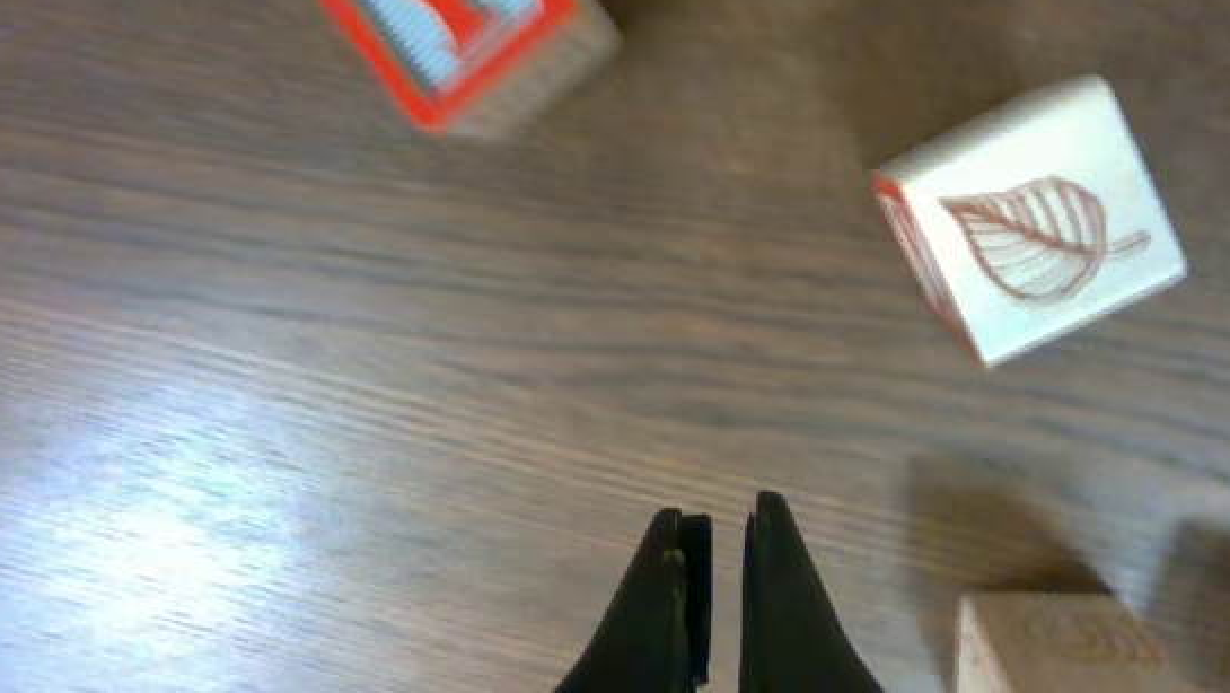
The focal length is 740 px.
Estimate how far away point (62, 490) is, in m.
0.160
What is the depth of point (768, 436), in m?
0.142
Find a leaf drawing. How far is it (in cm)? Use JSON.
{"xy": [1032, 226], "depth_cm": 10.1}
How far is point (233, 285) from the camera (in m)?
0.149
